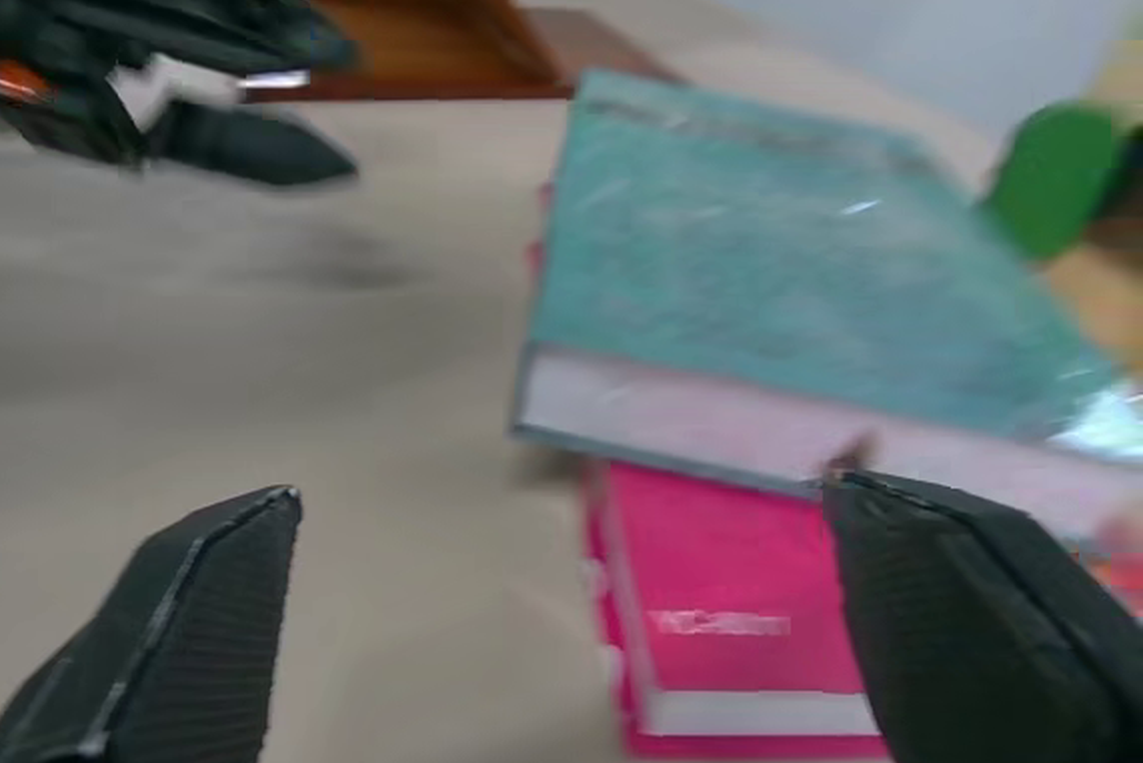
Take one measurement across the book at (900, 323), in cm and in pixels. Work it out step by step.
Actual size ~ 15.8 cm
Edges: (544, 251), (1115, 367)
Size in pixels = sqrt((1115 - 544)**2 + (367 - 251)**2) = 583 px
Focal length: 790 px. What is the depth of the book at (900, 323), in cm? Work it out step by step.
Depth = focal length * actual size / size in pixels = 790 * 15.8 / 583 = 21.4 cm
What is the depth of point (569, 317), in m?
0.194
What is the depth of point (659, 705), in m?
0.163
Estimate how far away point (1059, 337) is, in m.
0.220
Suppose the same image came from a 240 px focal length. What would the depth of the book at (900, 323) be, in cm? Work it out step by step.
Depth = focal length * actual size / size in pixels = 240 * 15.8 / 583 = 6.5 cm
